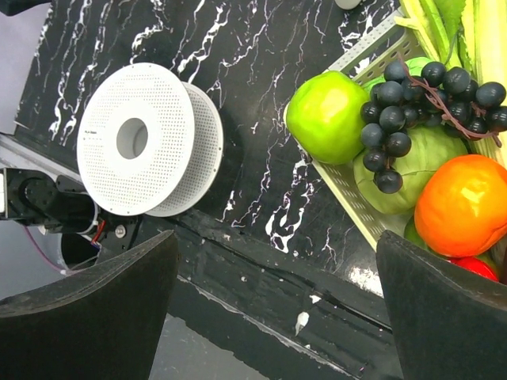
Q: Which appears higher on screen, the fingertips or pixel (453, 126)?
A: pixel (453, 126)
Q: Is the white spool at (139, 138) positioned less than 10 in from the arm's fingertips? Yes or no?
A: no
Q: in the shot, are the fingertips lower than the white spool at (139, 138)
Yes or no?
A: yes
